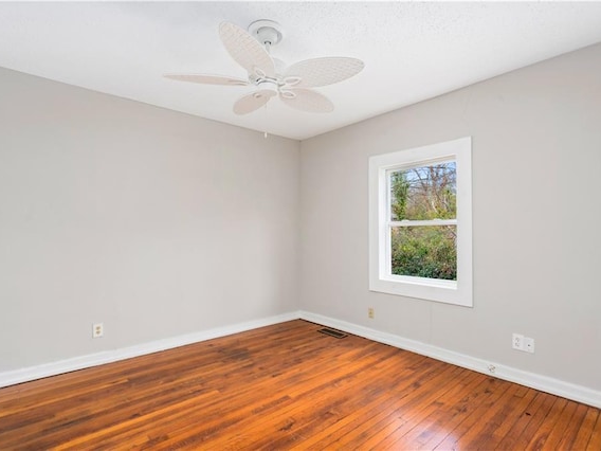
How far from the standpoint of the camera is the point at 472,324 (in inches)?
113

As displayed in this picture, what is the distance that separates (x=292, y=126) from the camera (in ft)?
13.4

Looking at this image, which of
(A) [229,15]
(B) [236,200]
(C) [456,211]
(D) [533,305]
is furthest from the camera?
(B) [236,200]

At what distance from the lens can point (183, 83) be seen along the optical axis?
2910 millimetres

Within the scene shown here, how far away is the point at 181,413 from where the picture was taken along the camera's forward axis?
2206 millimetres

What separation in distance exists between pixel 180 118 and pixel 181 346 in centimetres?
240

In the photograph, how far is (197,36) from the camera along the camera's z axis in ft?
7.25

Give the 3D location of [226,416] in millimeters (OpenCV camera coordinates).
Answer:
(-471, 1225, 2166)

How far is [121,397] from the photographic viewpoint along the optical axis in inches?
95.8

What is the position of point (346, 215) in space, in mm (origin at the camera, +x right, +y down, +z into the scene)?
(559, -122, 4051)

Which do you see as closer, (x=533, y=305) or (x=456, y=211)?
(x=533, y=305)

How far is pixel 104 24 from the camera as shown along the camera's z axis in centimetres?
211

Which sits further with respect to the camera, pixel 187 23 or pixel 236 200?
pixel 236 200

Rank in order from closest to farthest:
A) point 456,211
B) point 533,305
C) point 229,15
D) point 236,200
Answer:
point 229,15 → point 533,305 → point 456,211 → point 236,200

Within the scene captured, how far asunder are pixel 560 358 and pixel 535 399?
0.35 meters

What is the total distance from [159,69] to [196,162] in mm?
1157

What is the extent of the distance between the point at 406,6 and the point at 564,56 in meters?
1.39

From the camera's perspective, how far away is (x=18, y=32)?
2.21 m

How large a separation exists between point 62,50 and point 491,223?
3513 millimetres

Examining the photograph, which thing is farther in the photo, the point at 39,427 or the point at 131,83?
the point at 131,83

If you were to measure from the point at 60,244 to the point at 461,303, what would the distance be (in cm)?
350

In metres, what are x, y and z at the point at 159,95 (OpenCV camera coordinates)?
(-1.33, -1.22, 3.19)

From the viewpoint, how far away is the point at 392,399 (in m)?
2.35
